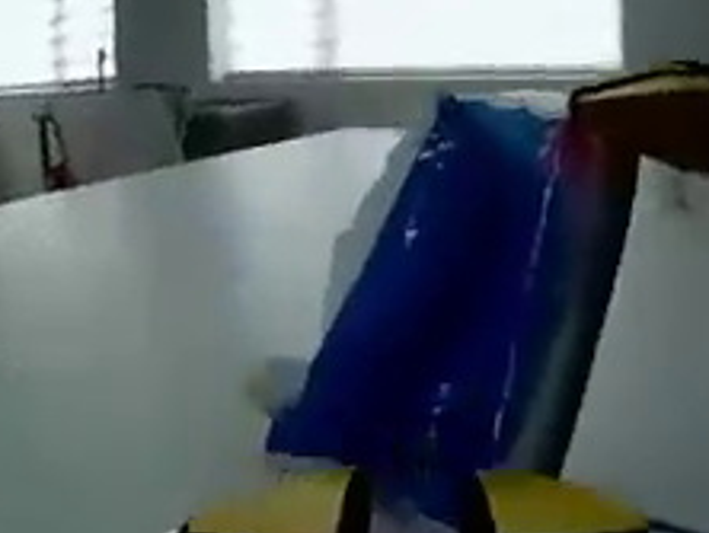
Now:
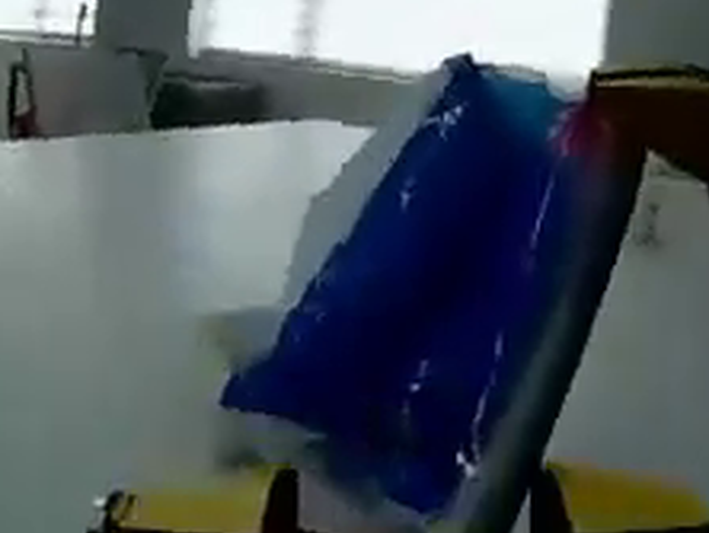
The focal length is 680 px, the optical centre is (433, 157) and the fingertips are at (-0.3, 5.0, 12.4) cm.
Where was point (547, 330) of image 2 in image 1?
[556, 343]
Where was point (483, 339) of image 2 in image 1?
[497, 358]
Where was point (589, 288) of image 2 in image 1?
[594, 298]
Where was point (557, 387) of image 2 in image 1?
[572, 393]
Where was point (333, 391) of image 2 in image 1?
[361, 425]
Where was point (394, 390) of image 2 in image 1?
[418, 416]
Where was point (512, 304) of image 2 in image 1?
[519, 323]
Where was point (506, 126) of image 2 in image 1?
[497, 151]
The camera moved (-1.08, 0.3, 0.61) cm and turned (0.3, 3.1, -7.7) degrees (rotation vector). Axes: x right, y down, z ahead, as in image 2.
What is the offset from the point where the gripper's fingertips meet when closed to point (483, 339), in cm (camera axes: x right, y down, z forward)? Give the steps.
Match in image 1: (497, 358)
Lens distortion: small
Corrected for the turn = (497, 358) rotated by (-0.3, -3.1, 7.7) degrees = (433, 366)
Disparity in x = 433 - 483 = -50 px
Pixels from centre = 433 - 433 = 0 px
Depth = (focal length * move right - pixels from centre * move ahead) / disparity = (680 * (-1.08) - 0 * 0.61) / (-50) = (-734.4 - 0) / (-50) = -734.4 / (-50) = 14.7 cm
Right of the camera ~ 1.1 cm
Down from the camera ~ 4.1 cm
From the fingertips = (right, down, depth) - fingertips = (1.1, 4.1, 14.7) - (-0.3, 5.0, 12.4) = (1.4, -0.9, 2.3) cm
Between the fingers? no
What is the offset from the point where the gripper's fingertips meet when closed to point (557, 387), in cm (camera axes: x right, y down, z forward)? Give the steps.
Match in image 1: (572, 393)
Lens distortion: large, but it mostly cancels out here
Corrected for the turn = (572, 393) rotated by (-0.3, -3.1, 7.7) degrees = (502, 409)
Disparity in x = 502 - 557 = -55 px
Pixels from centre = 502 - 433 = 69 px
Depth = (focal length * move right - pixels from centre * move ahead) / disparity = (680 * (-1.08) - 69 * 0.61) / (-55) = (-734.4 - 42.09) / (-55) = -776.49 / (-55) = 14.1 cm
Right of the camera ~ 2.7 cm
Down from the camera ~ 5.0 cm
From the fingertips = (right, down, depth) - fingertips = (2.7, 5.0, 14.1) - (-0.3, 5.0, 12.4) = (3.0, 0.0, 1.7) cm
Between the fingers? no
